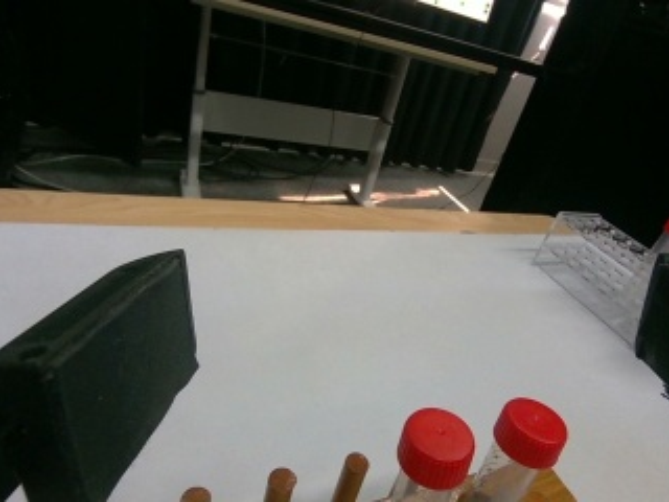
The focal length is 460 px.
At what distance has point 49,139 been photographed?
188.1 centimetres

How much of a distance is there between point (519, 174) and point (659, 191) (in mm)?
517

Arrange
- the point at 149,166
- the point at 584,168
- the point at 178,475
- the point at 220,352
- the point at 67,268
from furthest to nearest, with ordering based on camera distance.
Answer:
the point at 149,166 → the point at 584,168 → the point at 67,268 → the point at 220,352 → the point at 178,475

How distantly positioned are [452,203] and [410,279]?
1.997m

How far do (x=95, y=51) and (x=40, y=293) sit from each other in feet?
4.829

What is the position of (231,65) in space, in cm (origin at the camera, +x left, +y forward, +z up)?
(41.3, 186.8, 74.6)

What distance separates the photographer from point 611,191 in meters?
1.266

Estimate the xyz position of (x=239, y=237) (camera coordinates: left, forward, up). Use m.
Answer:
(0.089, 0.442, 0.013)

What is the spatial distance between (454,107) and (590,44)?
1.193 metres

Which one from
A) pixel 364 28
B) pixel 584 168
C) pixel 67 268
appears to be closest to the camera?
pixel 67 268

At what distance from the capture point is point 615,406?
1.163 feet

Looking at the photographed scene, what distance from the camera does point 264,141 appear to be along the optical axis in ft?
7.533

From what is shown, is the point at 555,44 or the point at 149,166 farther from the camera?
the point at 149,166

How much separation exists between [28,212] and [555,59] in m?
1.539

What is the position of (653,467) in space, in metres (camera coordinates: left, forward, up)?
(-0.231, 0.308, -0.157)

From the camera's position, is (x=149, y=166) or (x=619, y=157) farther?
(x=149, y=166)

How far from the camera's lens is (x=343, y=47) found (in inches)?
79.24

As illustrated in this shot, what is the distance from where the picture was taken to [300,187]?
2066 mm

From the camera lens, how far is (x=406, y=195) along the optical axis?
2288mm

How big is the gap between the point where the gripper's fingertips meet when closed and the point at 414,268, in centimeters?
36.2

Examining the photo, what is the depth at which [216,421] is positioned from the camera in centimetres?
26.8

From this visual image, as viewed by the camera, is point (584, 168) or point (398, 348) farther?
point (584, 168)

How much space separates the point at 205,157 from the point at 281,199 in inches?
17.65

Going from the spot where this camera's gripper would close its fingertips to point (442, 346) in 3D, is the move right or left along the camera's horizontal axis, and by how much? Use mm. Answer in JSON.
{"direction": "right", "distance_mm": 70}

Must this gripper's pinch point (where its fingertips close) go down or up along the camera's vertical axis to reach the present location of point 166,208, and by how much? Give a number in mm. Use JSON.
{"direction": "up", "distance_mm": 53}

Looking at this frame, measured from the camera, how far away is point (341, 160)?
247.9 cm

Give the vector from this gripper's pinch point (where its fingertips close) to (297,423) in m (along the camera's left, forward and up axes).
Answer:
(0.041, 0.166, -0.097)
